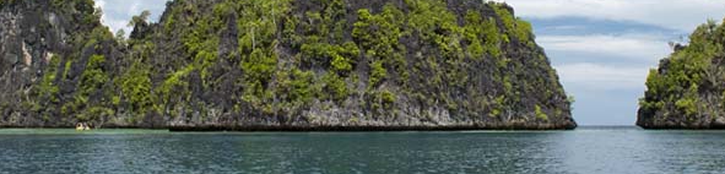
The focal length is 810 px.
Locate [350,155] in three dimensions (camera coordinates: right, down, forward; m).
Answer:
(-0.77, 4.32, 51.64)

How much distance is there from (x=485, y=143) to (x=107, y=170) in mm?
38173

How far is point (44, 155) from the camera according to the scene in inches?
2011

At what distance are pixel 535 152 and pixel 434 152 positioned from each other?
23.4 ft

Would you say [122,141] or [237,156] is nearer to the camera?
[237,156]

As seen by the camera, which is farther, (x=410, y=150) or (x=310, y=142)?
(x=310, y=142)

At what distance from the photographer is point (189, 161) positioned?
46.0m

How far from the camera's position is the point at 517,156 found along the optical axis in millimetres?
51112

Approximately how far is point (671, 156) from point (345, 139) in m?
36.0

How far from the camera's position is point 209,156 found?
166 feet

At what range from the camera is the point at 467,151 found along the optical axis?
57.0m

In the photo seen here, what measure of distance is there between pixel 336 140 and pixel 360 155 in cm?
2510

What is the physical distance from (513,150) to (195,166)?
1018 inches

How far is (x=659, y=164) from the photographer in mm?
43146

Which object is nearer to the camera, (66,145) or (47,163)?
(47,163)

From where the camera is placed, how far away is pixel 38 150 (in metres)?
57.2

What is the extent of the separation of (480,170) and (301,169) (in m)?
8.70

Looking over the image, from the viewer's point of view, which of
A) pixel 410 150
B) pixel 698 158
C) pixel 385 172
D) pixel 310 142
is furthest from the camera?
pixel 310 142

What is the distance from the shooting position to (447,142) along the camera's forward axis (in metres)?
71.7

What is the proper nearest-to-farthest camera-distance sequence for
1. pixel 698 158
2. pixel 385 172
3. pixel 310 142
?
1. pixel 385 172
2. pixel 698 158
3. pixel 310 142

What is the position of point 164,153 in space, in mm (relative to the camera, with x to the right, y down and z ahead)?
(-12880, 4356, 53115)

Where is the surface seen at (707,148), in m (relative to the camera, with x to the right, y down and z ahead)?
(25.42, 4.57, 59.68)

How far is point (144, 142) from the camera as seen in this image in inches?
2800
